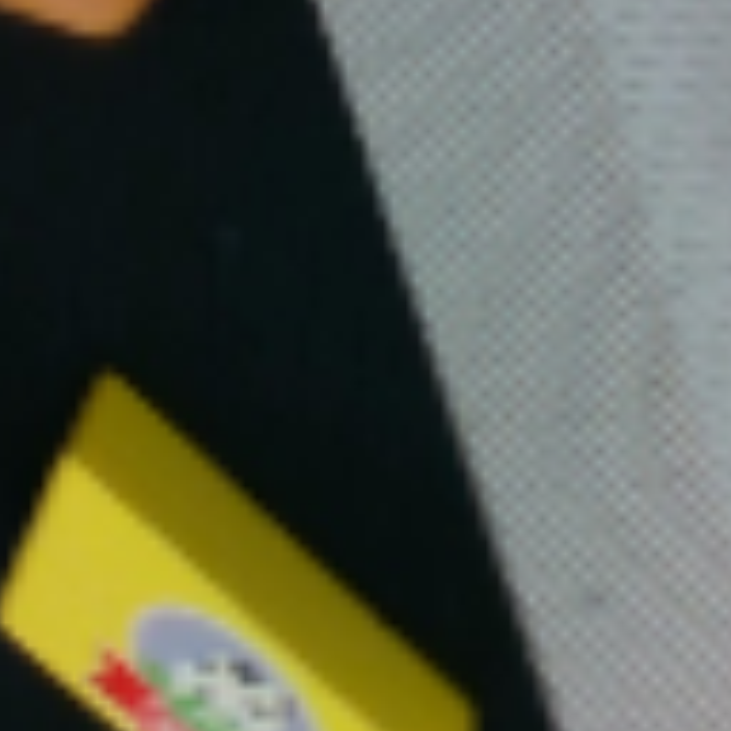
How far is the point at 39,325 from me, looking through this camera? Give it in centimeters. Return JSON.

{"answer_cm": 25.4}

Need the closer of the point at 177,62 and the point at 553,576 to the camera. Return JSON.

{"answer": "point at 177,62"}

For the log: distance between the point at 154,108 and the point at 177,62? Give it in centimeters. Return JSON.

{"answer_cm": 0.8}

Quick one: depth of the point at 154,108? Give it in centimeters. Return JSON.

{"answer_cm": 23.1}

